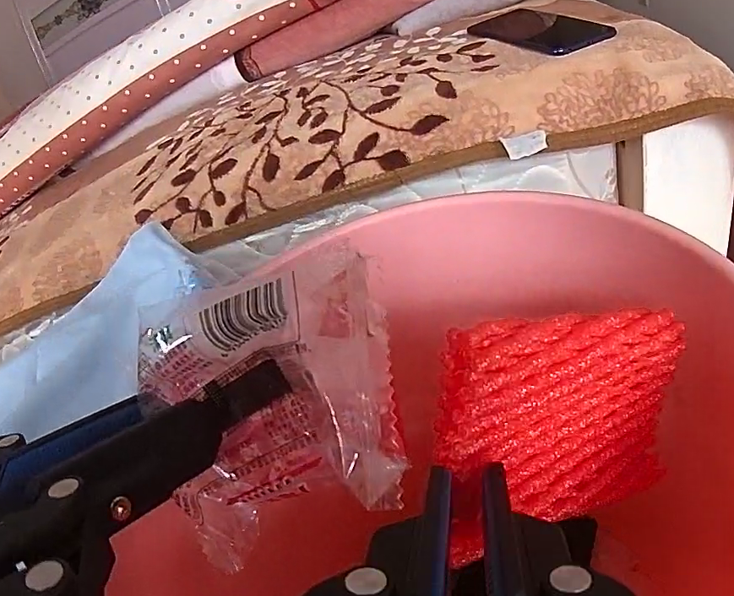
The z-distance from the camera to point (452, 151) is 37.1 cm.
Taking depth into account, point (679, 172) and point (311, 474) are 39.7 cm apart.
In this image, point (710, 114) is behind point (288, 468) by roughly 19.0 cm.
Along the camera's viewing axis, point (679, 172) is 36.8 cm out.
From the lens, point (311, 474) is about 11.7 cm away.
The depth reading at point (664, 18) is 154.2 cm.
